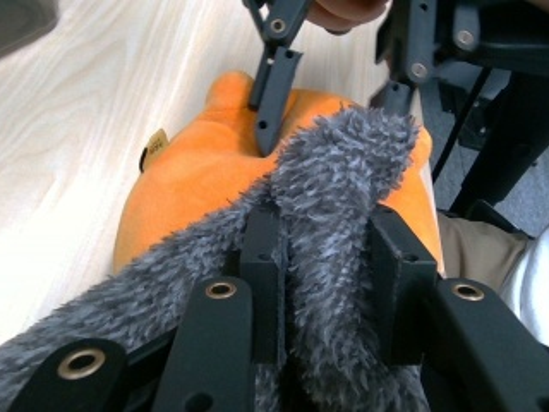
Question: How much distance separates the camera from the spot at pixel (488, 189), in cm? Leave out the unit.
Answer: 47.5

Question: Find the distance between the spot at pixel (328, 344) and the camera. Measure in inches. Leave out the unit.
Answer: 3.2

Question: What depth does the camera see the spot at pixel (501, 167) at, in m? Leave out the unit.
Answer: 0.442

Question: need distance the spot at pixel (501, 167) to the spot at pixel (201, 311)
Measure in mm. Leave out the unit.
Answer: 480

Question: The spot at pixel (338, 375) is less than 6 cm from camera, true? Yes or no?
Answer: No.

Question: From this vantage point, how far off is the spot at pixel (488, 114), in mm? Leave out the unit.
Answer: 1317

